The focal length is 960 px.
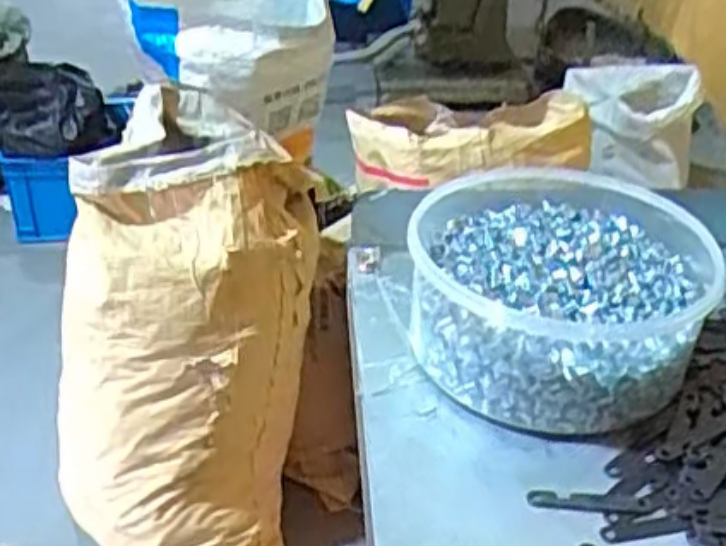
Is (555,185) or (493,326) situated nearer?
(493,326)

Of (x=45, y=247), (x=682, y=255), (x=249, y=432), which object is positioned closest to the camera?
(x=682, y=255)

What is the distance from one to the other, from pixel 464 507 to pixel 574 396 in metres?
0.07

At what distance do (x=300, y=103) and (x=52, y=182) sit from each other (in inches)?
26.29

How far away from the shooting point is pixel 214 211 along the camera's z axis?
1.18 m

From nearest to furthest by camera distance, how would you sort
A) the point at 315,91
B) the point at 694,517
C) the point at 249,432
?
the point at 694,517 < the point at 249,432 < the point at 315,91

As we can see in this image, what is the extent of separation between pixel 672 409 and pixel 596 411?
47 millimetres

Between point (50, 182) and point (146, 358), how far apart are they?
3.258ft

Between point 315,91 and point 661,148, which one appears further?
point 661,148

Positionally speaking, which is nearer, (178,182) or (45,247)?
(178,182)

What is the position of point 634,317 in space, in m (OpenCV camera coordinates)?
(0.128, 0.021, 0.457)

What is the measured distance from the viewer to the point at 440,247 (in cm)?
51.0

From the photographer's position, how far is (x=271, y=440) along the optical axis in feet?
4.27

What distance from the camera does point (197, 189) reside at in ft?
3.85

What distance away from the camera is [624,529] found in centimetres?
40.6

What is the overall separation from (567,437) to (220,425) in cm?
85.5

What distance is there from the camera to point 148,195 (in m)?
1.18

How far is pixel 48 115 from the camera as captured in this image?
6.670ft

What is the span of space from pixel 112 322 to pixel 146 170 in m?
0.19

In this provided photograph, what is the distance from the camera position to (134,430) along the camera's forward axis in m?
1.21

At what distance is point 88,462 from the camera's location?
1269 mm

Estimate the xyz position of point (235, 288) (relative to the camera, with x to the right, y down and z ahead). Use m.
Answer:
(-0.160, 0.019, 1.201)

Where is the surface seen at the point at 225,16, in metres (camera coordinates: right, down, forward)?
(-0.249, -0.464, 1.745)
